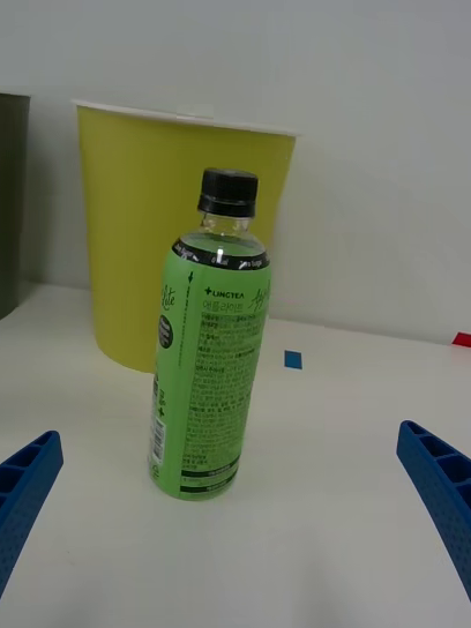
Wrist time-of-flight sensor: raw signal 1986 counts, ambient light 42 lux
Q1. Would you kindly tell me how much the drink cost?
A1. Sorry, the photo can't show that.

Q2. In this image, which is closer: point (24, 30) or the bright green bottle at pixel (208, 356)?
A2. The bright green bottle at pixel (208, 356).

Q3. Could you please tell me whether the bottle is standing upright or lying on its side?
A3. The bottle is standing upright.

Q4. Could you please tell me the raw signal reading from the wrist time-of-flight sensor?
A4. It reads 1986 counts.

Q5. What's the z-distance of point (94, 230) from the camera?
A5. 40.1 cm.

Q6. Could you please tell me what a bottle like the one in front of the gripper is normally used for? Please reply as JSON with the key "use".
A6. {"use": "holding a drink"}

